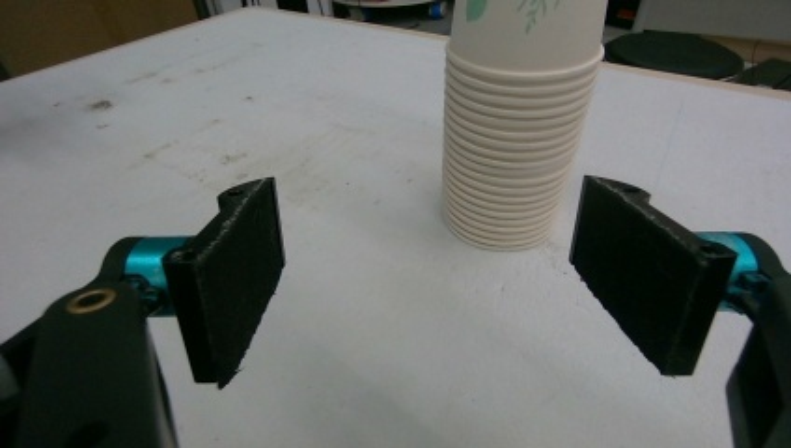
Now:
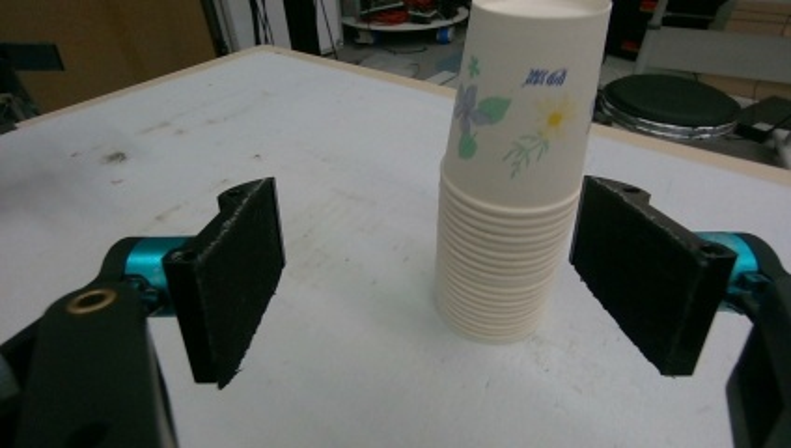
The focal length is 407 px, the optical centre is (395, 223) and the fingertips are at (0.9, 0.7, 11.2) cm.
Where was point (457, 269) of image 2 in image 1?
[467, 163]
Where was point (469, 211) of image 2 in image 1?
[478, 84]
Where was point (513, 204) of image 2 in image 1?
[528, 67]
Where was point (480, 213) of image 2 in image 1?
[490, 84]
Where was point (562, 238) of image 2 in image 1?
[580, 116]
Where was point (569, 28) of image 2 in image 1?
out of view
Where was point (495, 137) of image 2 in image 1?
out of view
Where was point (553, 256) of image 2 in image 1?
[571, 139]
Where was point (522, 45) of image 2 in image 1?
out of view
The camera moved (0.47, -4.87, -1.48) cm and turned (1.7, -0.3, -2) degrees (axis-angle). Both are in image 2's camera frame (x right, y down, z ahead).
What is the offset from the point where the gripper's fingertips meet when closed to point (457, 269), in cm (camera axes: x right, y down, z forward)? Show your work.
Same point in image 1: (467, 163)
Lens distortion: small
With the camera's turn undone = (467, 163) rotated by (-1.7, 0.3, 2) degrees = (471, 178)
Parallax in y = 178 - 269 = -91 px
Pixels from centre = 178 - 223 = -45 px
Depth = (focal length * move down - pixels from centre * move ahead) / parallax = (407 * (-4.87) - (-45) * (-1.48)) / (-91) = (-1982.09 - 66.6) / (-91) = -2048.69 / (-91) = 22.5 cm
Right of the camera = (x - centre x) * depth / focal length = (457 - 395) * 22.5 / 407 = 3.4 cm
Down from the camera = (y - centre y) * depth / focal length = (269 - 223) * 22.5 / 407 = 2.5 cm
Offset = (right, down, depth) - fingertips = (3.4, 2.5, 22.5) - (0.9, 0.7, 11.2) = (2.5, 1.8, 11.3) cm
Would closing now pinch that exact spot? no
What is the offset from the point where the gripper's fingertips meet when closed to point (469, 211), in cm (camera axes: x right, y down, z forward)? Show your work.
Same point in image 1: (478, 84)
Lens distortion: small
With the camera's turn undone = (478, 84) rotated by (-1.7, 0.3, 2) degrees = (484, 100)
Parallax in y = 100 - 211 = -111 px
Pixels from centre = 100 - 223 = -123 px
Depth = (focal length * move down - pixels from centre * move ahead) / parallax = (407 * (-4.87) - (-123) * (-1.48)) / (-111) = (-1982.09 - 182.04) / (-111) = -2164.13 / (-111) = 19.5 cm
Right of the camera = (x - centre x) * depth / focal length = (469 - 395) * 19.5 / 407 = 3.5 cm
Down from the camera = (y - centre y) * depth / focal length = (211 - 223) * 19.5 / 407 = -0.6 cm
Offset = (right, down, depth) - fingertips = (3.5, -0.6, 19.5) - (0.9, 0.7, 11.2) = (2.6, -1.3, 8.3) cm
Would closing now pinch that exact spot? no
